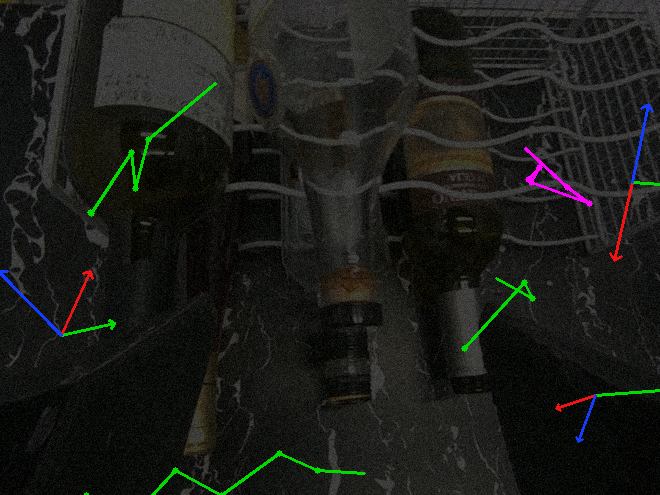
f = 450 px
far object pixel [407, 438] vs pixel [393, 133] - pixel [407, 438]
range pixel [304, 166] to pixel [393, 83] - 6 cm
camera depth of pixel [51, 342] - 33 cm
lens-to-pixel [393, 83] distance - 22 cm
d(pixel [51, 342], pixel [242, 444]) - 16 cm
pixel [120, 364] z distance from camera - 9 cm
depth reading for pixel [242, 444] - 31 cm
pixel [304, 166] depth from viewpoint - 22 cm
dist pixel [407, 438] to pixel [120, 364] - 28 cm
